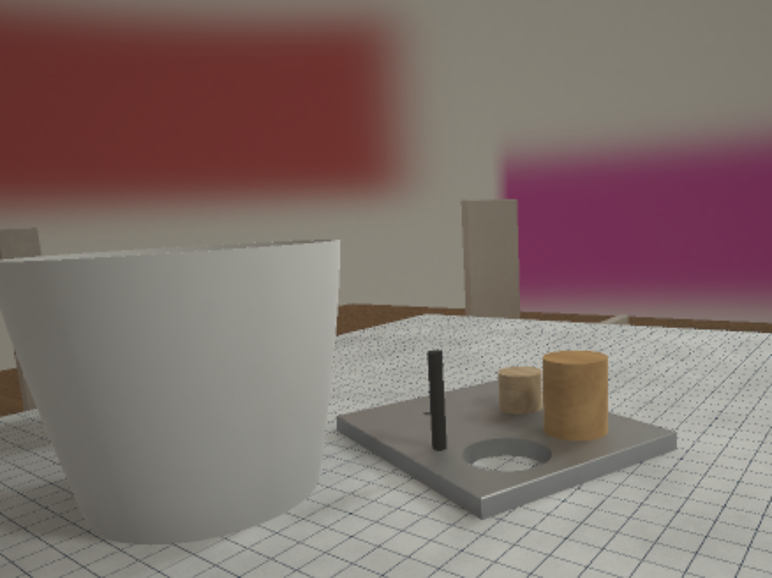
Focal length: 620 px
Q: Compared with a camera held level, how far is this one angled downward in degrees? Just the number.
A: 6
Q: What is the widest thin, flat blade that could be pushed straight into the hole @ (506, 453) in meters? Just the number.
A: 0.042
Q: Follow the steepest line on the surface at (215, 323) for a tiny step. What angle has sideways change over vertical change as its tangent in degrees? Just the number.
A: 8
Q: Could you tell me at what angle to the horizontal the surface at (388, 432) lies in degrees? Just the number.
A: 1
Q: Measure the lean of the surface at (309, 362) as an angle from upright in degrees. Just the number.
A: 10
